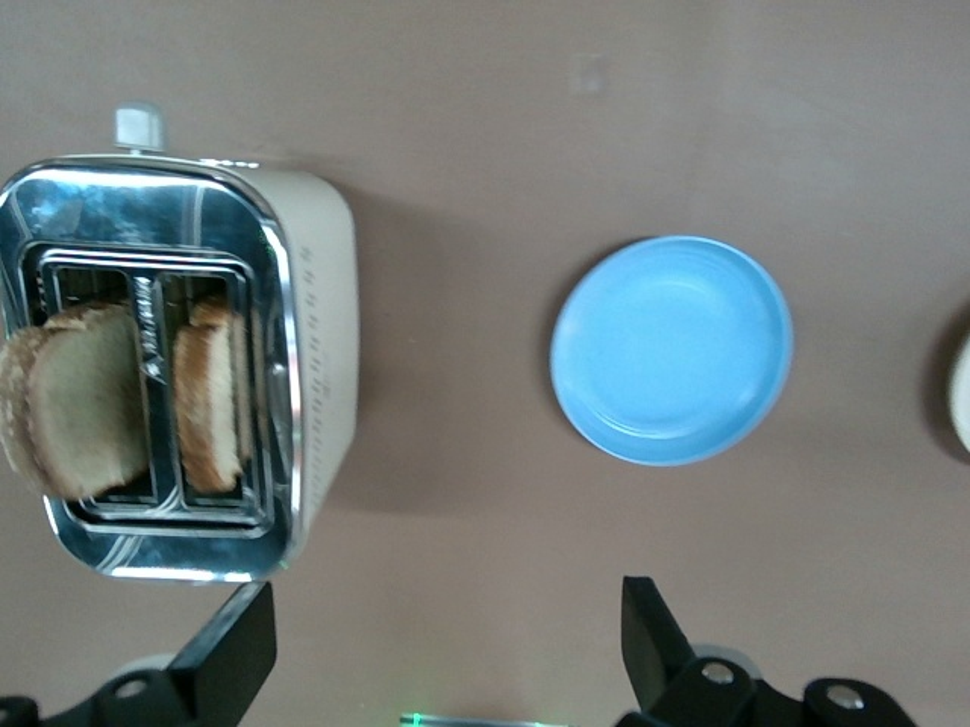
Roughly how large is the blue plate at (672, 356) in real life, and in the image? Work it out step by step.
Real size ≈ 20.2 cm
Opposite edges: (552, 350), (791, 350)
Size in the image = 791 - 552 = 239 px
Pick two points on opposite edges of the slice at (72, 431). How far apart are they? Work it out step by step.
Real size ≈ 9.7 cm
Opposite edges: (61, 314), (79, 498)
Size in the image = √((79 - 61)² + (498 - 314)²) = 185 px
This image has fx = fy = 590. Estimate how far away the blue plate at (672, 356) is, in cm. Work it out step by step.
Distance from the camera = focal length · real size / size in the image = 590 · 20.2 / 239 = 49.9 cm
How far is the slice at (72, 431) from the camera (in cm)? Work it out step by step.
Distance from the camera = focal length · real size / size in the image = 590 · 9.7 / 185 = 30.9 cm
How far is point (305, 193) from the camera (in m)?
0.367
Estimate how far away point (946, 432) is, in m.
0.541
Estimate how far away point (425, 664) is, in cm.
60.9
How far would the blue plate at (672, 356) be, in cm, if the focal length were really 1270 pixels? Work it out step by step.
Distance from the camera = focal length · real size / size in the image = 1270 · 20.2 / 239 = 107.3 cm
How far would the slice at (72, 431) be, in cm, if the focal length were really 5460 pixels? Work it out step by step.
Distance from the camera = focal length · real size / size in the image = 5460 · 9.7 / 185 = 286.3 cm
